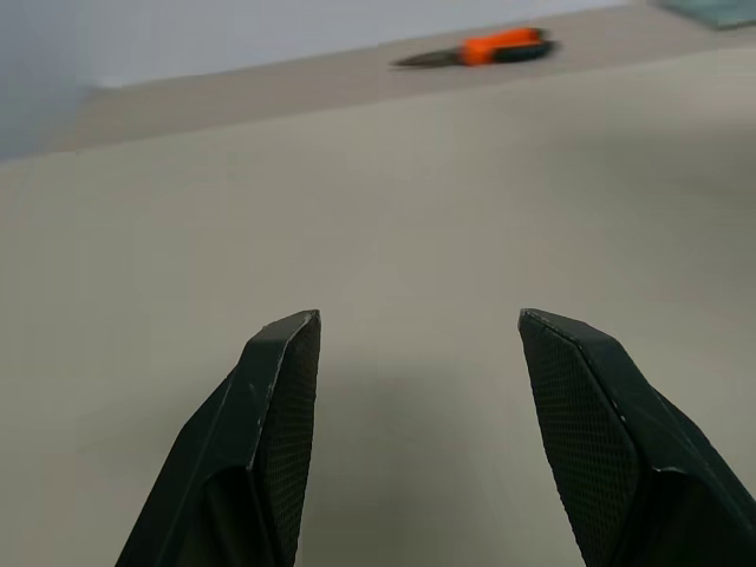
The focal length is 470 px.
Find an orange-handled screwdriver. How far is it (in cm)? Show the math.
Pixel: (523, 44)
Endpoints: (408, 67), (547, 39)
Size in pixels = √((547 − 408)² + (67 − 39)²) = 142 px
Real size ≈ 14.2 cm
Depth = focal length × real size ÷ size in pixels = 470 × 14.2 ÷ 142 = 47.0 cm
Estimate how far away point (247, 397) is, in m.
0.067
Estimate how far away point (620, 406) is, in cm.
6.4
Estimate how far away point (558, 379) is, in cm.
8.3
